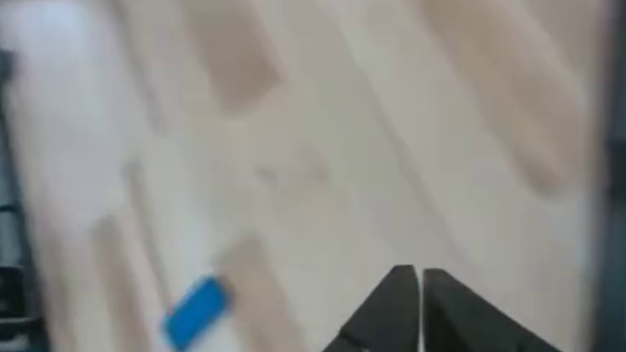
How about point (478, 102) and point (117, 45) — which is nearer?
point (478, 102)

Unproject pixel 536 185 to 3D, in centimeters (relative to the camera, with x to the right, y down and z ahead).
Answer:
(10.2, 0.4, 23.4)

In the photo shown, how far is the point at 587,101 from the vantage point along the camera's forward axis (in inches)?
9.09

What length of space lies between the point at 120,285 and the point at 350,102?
19.2 cm

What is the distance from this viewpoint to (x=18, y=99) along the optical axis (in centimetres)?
47.0

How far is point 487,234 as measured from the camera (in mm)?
240

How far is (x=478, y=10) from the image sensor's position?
27.0 cm

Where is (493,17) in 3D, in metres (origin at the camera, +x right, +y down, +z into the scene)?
(0.092, -0.080, 0.264)

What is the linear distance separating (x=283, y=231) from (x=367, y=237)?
5.2 centimetres

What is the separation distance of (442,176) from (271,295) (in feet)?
0.373

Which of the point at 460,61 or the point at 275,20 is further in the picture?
the point at 275,20

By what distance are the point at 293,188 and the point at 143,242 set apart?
0.116 meters

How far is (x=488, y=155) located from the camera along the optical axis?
0.816ft

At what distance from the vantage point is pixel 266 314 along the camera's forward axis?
292mm

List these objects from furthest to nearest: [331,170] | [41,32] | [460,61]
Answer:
[41,32] → [331,170] → [460,61]

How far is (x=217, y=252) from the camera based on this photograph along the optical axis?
0.321 metres

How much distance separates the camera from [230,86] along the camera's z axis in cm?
34.7

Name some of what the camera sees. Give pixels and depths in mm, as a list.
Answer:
- blue block [196,313]: 311 mm
